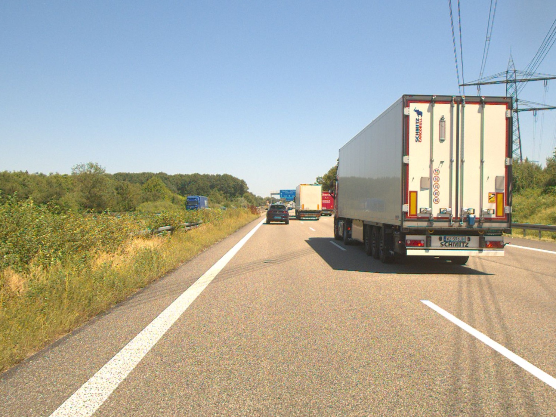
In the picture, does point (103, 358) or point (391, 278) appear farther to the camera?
point (391, 278)

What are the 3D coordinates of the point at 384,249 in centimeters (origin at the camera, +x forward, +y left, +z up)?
(1697, -300, -110)

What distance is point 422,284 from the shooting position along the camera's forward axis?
40.2 feet

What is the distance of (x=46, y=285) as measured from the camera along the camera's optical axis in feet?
28.2

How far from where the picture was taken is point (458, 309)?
9.19m

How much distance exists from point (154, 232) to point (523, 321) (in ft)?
43.4

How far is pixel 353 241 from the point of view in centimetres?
2342

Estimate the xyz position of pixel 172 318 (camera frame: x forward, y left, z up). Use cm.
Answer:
(842, 146, -145)

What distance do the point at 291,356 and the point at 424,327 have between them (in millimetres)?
2306

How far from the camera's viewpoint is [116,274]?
1051cm

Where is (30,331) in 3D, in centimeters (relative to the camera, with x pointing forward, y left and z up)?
(661, 268, -127)

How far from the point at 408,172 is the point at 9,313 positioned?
8.83 metres

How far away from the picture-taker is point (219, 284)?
1187 centimetres

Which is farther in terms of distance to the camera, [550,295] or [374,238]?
[374,238]

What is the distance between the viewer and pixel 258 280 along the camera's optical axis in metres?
12.9

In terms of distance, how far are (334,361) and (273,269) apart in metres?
8.94

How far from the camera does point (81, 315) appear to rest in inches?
309

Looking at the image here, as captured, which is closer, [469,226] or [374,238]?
[469,226]

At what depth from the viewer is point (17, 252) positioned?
30.2 ft

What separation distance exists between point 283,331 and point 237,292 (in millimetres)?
3675

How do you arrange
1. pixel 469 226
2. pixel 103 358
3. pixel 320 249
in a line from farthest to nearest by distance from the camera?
pixel 320 249 > pixel 469 226 > pixel 103 358

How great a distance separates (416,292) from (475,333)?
12.1 feet

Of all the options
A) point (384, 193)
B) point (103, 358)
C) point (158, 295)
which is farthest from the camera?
point (384, 193)
